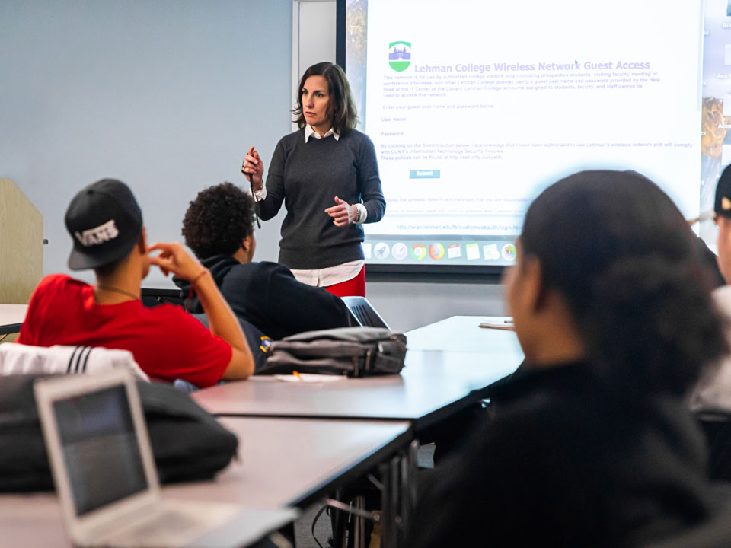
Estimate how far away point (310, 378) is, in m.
4.089
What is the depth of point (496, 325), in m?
5.081
